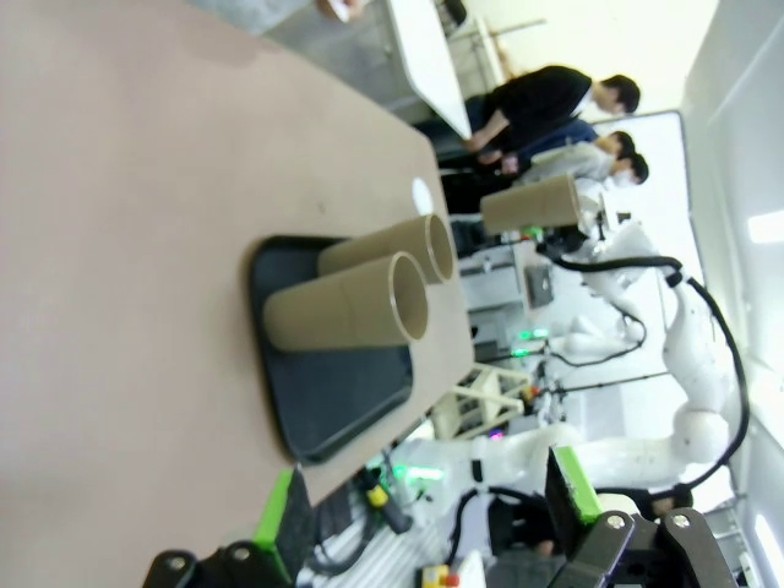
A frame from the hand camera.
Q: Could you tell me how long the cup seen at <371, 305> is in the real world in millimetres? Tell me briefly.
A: around 170 mm
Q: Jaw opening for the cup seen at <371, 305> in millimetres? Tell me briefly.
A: Looks like 73 mm.
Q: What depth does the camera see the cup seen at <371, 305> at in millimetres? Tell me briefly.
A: Estimated at 389 mm.
